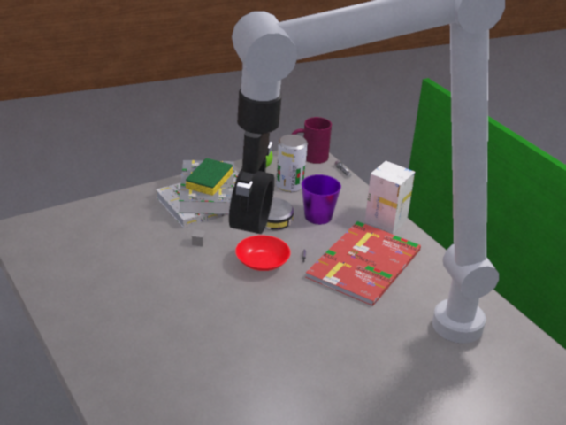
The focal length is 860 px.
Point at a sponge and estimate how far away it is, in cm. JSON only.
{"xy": [209, 176], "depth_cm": 190.7}
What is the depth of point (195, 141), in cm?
397.0
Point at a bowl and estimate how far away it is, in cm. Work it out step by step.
Location: (263, 252)
Edges: (236, 253), (289, 253)
Apparent size = 289 − 236 = 53 px
Real size ≈ 11.0 cm
Distance from the camera = focal length × real size / apparent size = 860 × 11.0 / 53 = 178.5 cm
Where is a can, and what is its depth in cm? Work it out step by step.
Location: (291, 163)
Edges: (289, 191), (293, 135)
Apparent size = √((293 − 289)² + (191 − 135)²) = 56 px
Real size ≈ 13.2 cm
Distance from the camera = focal length × real size / apparent size = 860 × 13.2 / 56 = 202.7 cm
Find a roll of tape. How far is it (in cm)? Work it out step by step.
Location: (255, 204)
Edges: (245, 230), (257, 173)
Apparent size = √((257 − 245)² + (230 − 173)²) = 58 px
Real size ≈ 9.0 cm
Distance from the camera = focal length × real size / apparent size = 860 × 9.0 / 58 = 133.4 cm
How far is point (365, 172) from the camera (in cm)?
382.3
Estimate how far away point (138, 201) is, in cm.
195.4
